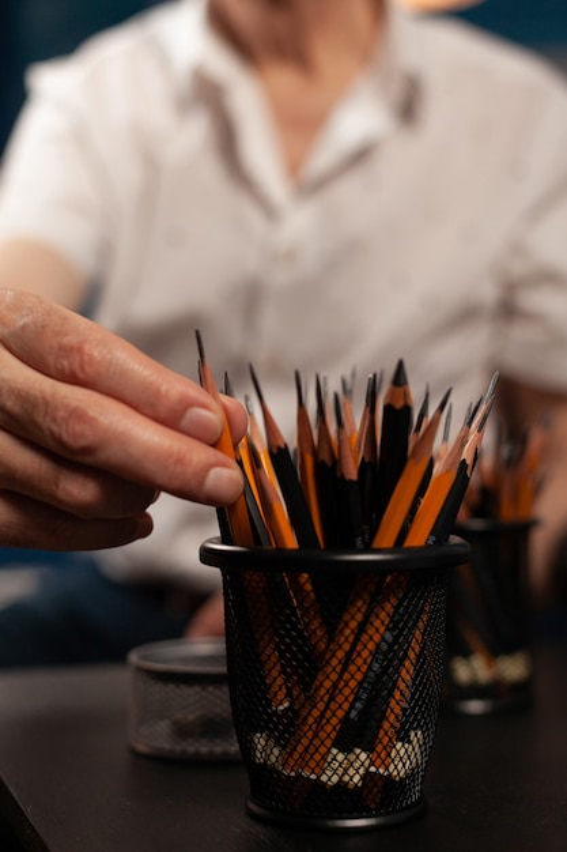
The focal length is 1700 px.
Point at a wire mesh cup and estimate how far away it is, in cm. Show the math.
Position in the image: (335, 678)
Opposite edges: (332, 553), (337, 828)
Size in the image = √((337 − 332)² + (828 − 553)²) = 275 px
Actual size ≈ 9.6 cm
Depth = focal length × actual size ÷ size in the image = 1700 × 9.6 ÷ 275 = 59.3 cm
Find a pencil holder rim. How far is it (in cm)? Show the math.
Position in the image: (335, 558)
Opposite edges: (201, 558), (468, 555)
Size in the image = √((468 − 201)² + (558 − 555)²) = 267 px
Actual size ≈ 9.2 cm
Depth = focal length × actual size ÷ size in the image = 1700 × 9.2 ÷ 267 = 58.6 cm
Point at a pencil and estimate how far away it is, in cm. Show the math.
Position in the image: (226, 447)
Opposite edges: (199, 332), (245, 545)
Size in the image = √((245 − 199)² + (545 − 332)²) = 218 px
Actual size ≈ 7.8 cm
Depth = focal length × actual size ÷ size in the image = 1700 × 7.8 ÷ 218 = 60.8 cm
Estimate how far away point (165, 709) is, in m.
0.715
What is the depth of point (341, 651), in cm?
58.9
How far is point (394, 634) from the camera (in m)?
0.596
